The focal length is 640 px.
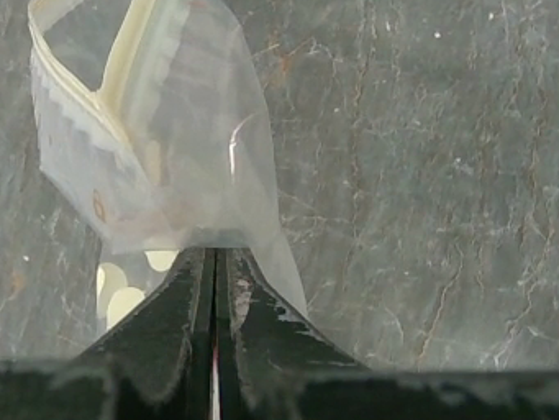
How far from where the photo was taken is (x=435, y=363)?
29.9 centimetres

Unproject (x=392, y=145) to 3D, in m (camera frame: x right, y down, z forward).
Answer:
(0.055, -0.032, 0.321)

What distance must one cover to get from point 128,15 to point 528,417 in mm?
136

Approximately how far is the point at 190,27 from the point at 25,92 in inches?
14.88

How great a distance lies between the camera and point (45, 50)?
148 mm

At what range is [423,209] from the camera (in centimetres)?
30.9

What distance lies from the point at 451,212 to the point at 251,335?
23.1 cm

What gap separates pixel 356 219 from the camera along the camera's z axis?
326 millimetres

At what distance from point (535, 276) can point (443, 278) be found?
0.127ft

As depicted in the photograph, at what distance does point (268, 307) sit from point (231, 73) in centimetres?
7.7

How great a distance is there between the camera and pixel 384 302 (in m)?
0.32

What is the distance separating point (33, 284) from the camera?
449mm

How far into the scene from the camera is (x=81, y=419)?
0.106 feet

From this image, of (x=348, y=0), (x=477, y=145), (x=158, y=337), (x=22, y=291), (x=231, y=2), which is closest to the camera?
(x=158, y=337)

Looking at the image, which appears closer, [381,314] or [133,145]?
[133,145]

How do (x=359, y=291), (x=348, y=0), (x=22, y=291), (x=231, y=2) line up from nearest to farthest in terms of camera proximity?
1. (x=359, y=291)
2. (x=348, y=0)
3. (x=231, y=2)
4. (x=22, y=291)

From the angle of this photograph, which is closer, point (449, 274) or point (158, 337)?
point (158, 337)

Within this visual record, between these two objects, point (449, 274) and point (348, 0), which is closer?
point (449, 274)

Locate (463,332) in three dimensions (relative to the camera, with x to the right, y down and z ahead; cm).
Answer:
(8.0, 5.3, 29.4)

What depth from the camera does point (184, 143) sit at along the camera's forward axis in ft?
0.52

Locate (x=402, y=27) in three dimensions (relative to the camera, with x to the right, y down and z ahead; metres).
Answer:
(0.062, -0.093, 0.324)

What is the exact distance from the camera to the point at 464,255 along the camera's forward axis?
297 mm

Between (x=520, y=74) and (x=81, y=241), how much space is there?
0.29 metres
